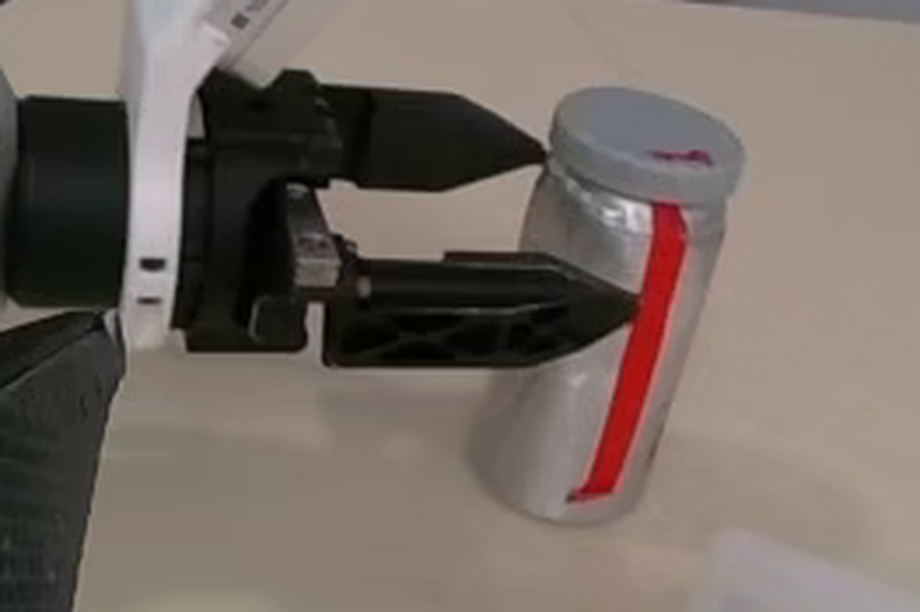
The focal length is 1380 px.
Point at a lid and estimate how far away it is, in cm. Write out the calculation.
Position in the image: (638, 145)
Opposite edges: (554, 115), (740, 177)
Size in pixels = sqrt((740 - 554)**2 + (177 - 115)**2) = 196 px
True size ~ 4.8 cm
Depth = focal length * true size / size in pixels = 1380 * 4.8 / 196 = 33.8 cm
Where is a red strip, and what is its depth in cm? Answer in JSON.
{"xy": [669, 236], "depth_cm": 33.4}
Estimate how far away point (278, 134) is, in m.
0.298
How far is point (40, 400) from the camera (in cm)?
8.4
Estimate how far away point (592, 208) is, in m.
0.334
